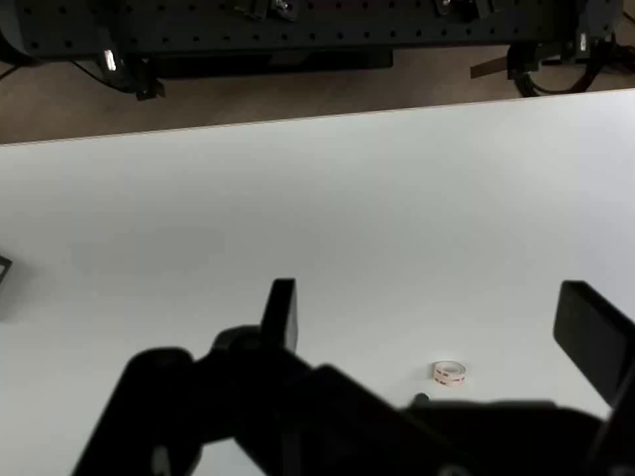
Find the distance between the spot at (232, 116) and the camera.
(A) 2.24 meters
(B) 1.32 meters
B
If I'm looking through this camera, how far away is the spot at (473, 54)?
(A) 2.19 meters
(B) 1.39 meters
B
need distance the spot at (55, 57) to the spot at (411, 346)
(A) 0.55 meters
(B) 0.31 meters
A
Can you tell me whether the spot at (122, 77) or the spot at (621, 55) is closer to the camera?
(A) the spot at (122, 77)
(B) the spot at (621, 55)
A
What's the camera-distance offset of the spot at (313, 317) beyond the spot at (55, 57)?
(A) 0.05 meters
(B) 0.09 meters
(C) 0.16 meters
C
